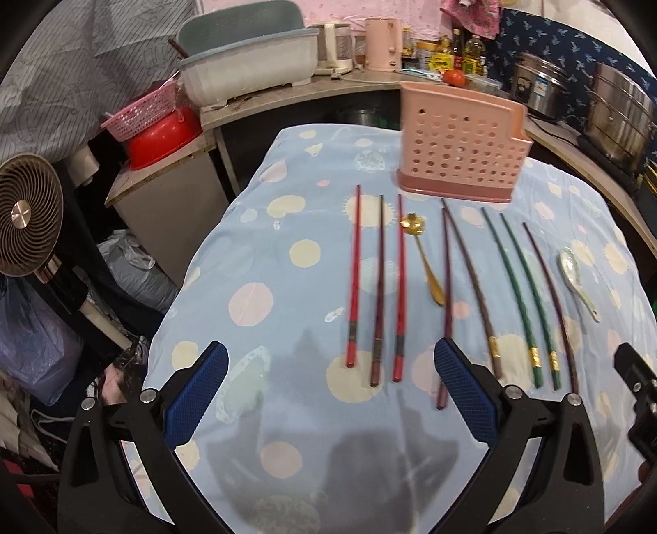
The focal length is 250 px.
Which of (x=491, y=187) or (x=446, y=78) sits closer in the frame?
(x=491, y=187)

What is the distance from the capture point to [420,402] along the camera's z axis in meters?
0.167

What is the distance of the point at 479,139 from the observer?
0.241 meters

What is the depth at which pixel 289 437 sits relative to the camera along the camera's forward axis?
0.154m

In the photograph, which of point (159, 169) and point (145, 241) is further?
point (145, 241)

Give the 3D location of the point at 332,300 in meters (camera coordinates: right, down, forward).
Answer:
(0.003, 0.030, 0.232)

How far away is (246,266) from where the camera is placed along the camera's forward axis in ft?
0.854

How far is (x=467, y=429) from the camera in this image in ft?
0.478

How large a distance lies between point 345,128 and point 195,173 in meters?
0.412

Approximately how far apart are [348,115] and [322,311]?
80.4 centimetres

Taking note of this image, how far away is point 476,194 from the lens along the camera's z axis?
306mm

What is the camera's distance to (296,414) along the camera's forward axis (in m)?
0.167

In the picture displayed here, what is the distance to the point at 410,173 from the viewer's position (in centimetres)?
31.0

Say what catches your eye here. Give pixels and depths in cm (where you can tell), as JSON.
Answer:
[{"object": "fan", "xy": [25, 214]}, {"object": "grey tub", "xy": [246, 70], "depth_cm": 48.7}, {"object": "gold spoon", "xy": [427, 263], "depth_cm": 25.0}, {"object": "white ceramic spoon", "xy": [577, 279]}, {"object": "pink perforated utensil holder", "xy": [462, 150], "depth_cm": 26.3}]

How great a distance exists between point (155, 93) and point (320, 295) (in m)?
0.753

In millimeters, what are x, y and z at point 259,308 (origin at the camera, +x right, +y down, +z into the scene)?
(-65, 38, 228)

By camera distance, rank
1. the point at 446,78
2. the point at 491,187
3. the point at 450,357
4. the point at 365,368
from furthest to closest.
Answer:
the point at 446,78 > the point at 491,187 > the point at 365,368 > the point at 450,357

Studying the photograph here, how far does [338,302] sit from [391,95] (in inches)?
34.93
